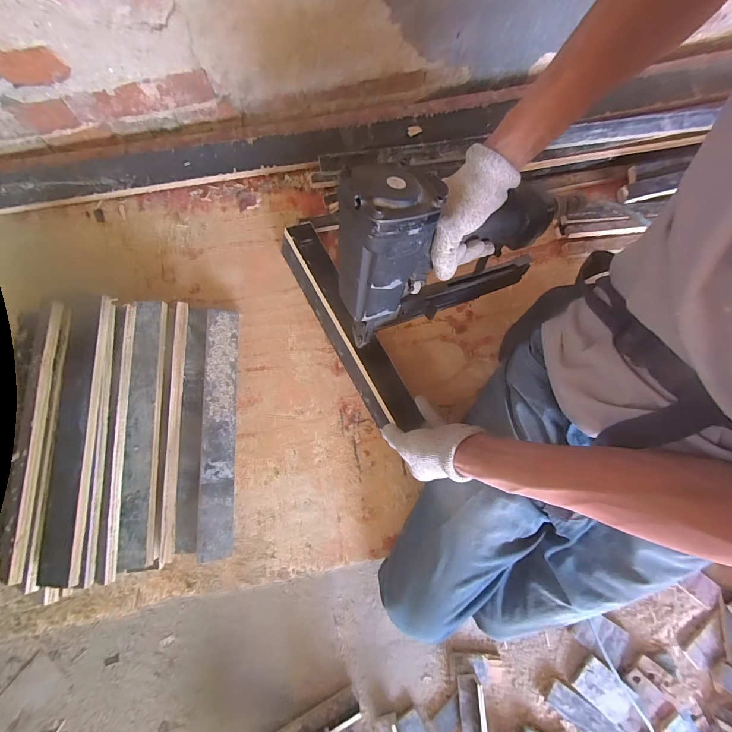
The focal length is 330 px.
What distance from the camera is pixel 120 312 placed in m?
0.475

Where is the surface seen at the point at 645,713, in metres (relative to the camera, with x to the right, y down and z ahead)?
(0.833, 1.036, 0.992)

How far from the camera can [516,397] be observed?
1.467 ft

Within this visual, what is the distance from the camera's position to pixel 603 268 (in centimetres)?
42.5

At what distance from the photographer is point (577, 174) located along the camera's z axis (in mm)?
624

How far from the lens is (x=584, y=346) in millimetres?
370

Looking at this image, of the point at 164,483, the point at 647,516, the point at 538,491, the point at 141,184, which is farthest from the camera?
the point at 141,184

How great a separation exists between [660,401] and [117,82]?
2.842 feet

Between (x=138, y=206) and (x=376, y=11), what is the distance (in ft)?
1.650

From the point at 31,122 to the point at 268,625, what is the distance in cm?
136.8

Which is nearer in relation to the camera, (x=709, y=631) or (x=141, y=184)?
(x=141, y=184)

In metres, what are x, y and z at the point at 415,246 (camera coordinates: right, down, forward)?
(0.044, -0.108, 0.300)

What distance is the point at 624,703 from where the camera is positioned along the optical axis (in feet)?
3.318

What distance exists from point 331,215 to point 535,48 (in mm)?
536

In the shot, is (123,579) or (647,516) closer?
(647,516)

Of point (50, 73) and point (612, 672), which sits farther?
point (612, 672)

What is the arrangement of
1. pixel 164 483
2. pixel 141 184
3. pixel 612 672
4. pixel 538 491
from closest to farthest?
pixel 538 491 < pixel 164 483 < pixel 141 184 < pixel 612 672

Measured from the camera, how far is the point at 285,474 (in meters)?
0.520

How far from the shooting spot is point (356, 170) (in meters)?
0.279

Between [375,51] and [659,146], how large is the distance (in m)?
0.551

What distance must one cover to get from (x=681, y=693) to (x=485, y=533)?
1306 millimetres

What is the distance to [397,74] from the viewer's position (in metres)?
0.633

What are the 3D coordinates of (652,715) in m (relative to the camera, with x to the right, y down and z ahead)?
(0.856, 1.044, 0.996)
